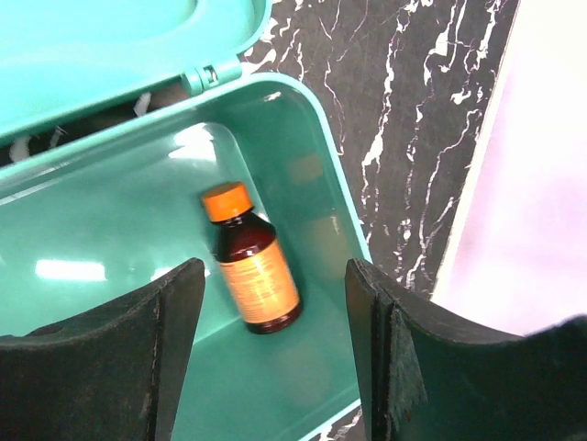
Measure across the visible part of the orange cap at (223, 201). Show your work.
Real span ≈ 2.7 cm
Edges: (206, 209), (247, 192)
Apparent span = √((247 − 206)² + (209 − 192)²) = 44 px
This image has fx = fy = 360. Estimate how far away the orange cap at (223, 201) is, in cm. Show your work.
Depth = focal length × real span / apparent span = 360 × 2.7 / 44 = 22.1 cm
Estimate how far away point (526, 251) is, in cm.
33.0
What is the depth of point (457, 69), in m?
0.315
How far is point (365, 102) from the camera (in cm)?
28.5
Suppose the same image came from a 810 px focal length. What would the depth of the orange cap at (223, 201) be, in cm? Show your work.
Depth = focal length × real span / apparent span = 810 × 2.7 / 44 = 49.7 cm
